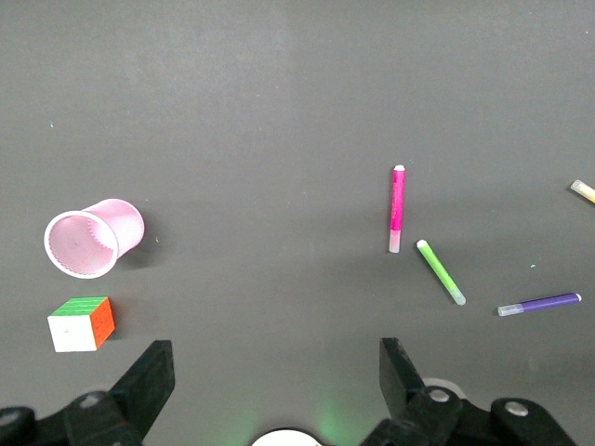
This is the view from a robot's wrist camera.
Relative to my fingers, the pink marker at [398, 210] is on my right.
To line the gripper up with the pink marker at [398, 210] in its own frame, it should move 0.154 metres to the right and 0.054 metres up.
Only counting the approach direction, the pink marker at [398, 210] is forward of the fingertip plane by 0.373 metres.
